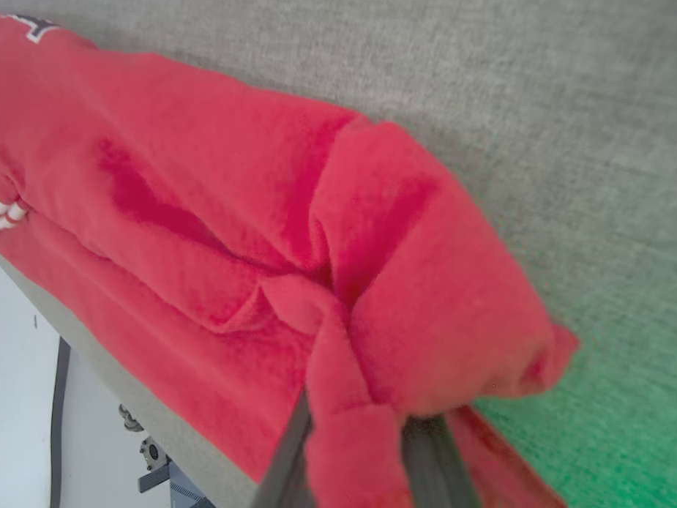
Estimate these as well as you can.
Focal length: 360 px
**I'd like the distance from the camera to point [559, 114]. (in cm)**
Around 6.8 centimetres.

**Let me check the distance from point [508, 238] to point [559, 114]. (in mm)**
I get 26 millimetres.

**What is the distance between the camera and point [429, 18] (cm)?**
Somewhere near 8.0 centimetres.

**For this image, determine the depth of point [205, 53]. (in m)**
Approximately 0.120 metres.

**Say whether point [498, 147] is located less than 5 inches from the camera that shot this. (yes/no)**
yes

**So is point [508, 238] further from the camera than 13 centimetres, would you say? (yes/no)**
no

